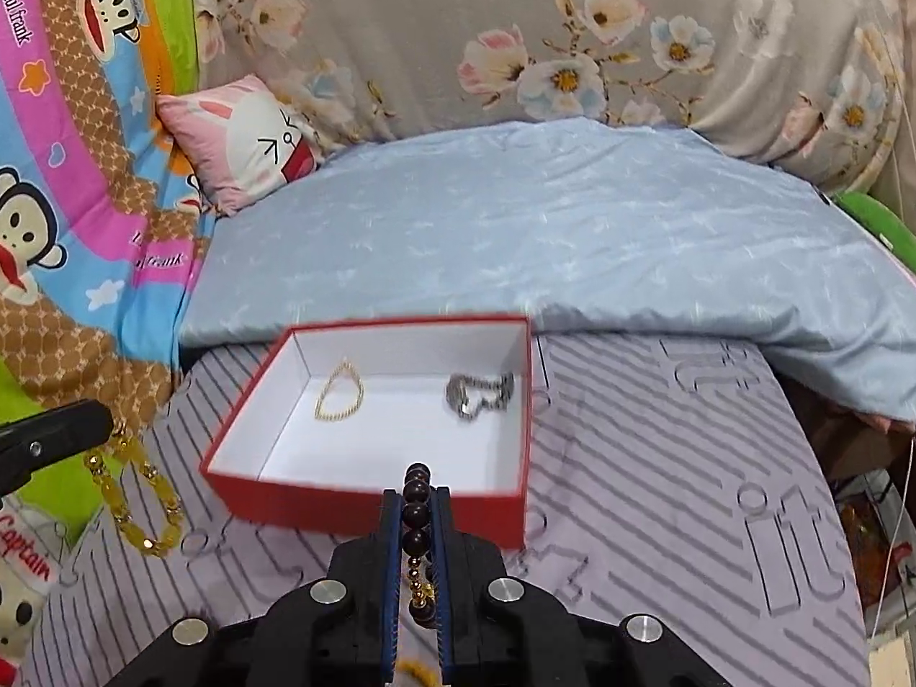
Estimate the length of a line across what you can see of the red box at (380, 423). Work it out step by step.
True size ≈ 24.7 cm
Opposite edges: (229, 413), (530, 433)
Size in pixels = √((530 - 229)² + (433 - 413)²) = 302 px
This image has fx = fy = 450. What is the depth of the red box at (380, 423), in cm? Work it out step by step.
Depth = focal length · true size / size in pixels = 450 · 24.7 / 302 = 36.8 cm
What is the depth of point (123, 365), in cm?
51.2
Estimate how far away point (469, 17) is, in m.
0.755
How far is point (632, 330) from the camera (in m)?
0.414
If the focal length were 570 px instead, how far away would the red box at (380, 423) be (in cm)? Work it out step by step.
Depth = focal length · true size / size in pixels = 570 · 24.7 / 302 = 46.6 cm
